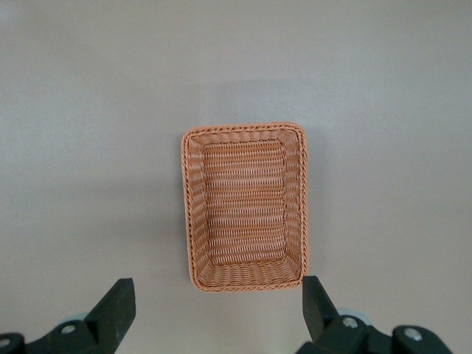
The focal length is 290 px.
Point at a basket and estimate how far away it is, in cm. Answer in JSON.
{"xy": [245, 171], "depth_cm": 61.0}
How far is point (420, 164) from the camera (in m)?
0.60
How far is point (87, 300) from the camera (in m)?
0.65
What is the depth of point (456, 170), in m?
0.60
